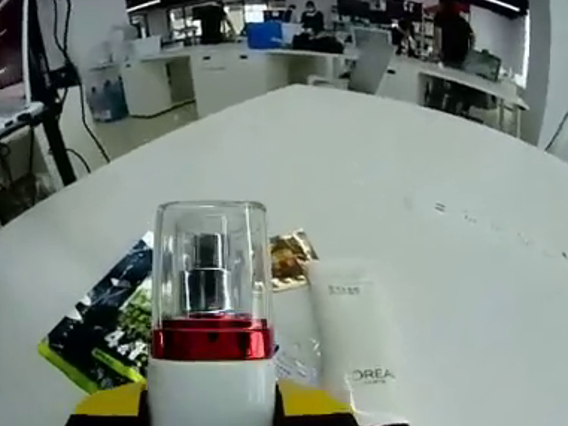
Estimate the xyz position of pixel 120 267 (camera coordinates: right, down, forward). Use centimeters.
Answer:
(-14.6, 4.8, 25.2)

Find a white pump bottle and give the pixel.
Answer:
(212, 280)

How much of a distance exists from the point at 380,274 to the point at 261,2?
19.416 feet

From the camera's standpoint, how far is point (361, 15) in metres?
4.320

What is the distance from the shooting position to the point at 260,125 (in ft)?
1.943

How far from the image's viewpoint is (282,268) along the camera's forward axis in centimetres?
26.3

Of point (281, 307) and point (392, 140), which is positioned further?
point (392, 140)

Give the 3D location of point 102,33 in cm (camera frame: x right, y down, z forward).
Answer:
(-223.4, -252.8, 321.8)

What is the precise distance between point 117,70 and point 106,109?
1.687ft

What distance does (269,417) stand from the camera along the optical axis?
0.081m

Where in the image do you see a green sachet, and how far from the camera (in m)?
[105, 319], 0.203 m

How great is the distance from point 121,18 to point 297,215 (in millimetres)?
4636

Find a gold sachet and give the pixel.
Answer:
[291,255]

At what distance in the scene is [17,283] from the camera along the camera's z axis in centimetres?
22.9

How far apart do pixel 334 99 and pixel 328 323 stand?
71.4 cm

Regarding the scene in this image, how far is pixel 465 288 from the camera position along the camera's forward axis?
0.813 ft

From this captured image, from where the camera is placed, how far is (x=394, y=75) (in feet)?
6.214

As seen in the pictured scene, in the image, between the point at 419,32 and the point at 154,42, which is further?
the point at 419,32

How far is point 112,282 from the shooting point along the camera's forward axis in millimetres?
236

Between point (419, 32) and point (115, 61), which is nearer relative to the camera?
point (115, 61)

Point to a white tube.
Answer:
(357, 337)
